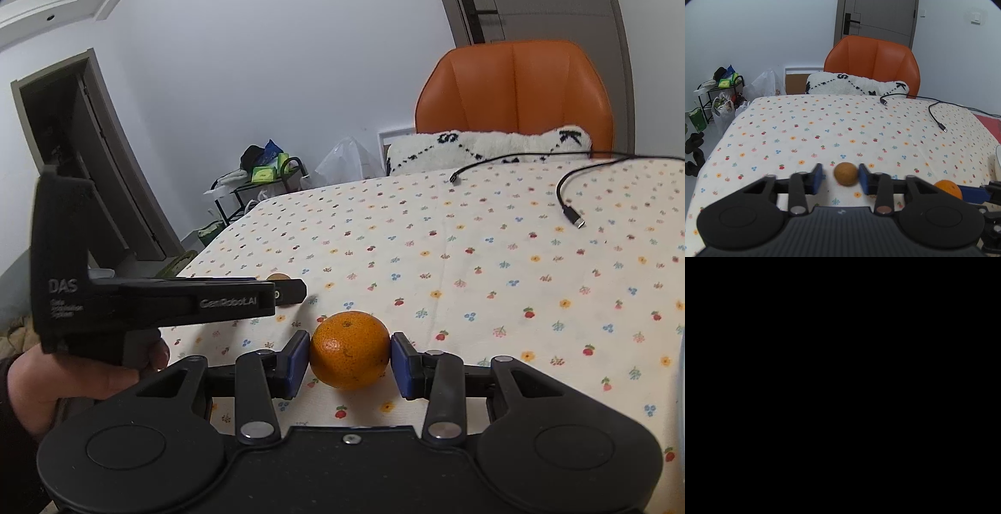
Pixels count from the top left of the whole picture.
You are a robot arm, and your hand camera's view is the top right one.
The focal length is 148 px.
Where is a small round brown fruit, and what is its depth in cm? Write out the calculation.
Position in the image: (845, 176)
Edge pixels: (845, 161), (845, 186)
Apparent size = 186 − 161 = 25 px
Actual size ≈ 2.7 cm
Distance = focal length × actual size ÷ apparent size = 148 × 2.7 ÷ 25 = 16.0 cm
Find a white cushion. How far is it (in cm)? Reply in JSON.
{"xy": [857, 87], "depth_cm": 62.8}
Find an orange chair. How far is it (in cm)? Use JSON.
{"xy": [874, 63], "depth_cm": 69.6}
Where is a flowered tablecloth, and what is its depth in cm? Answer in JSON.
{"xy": [843, 126], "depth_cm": 24.8}
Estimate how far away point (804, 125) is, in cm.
24.0
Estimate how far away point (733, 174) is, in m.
0.144
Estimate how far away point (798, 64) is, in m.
1.356
